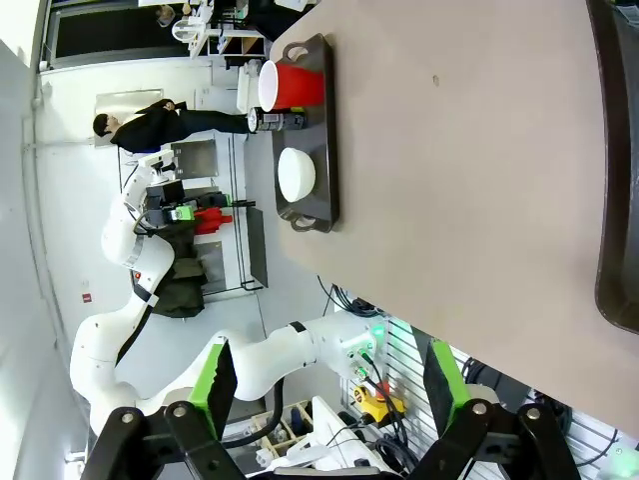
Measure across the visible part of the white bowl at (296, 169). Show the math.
Real size ≈ 10.2 cm
Edge pixels: (296, 149), (296, 200)
Apparent size = 200 - 149 = 51 px
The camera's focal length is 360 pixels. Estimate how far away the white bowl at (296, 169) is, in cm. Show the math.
Distance from the camera = focal length * real size / apparent size = 360 * 10.2 / 51 = 72.0 cm
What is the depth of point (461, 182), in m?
0.416
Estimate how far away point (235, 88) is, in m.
3.822
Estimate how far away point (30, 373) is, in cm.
256.7
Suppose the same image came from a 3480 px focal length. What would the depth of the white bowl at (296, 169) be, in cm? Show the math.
Distance from the camera = focal length * real size / apparent size = 3480 * 10.2 / 51 = 696.0 cm
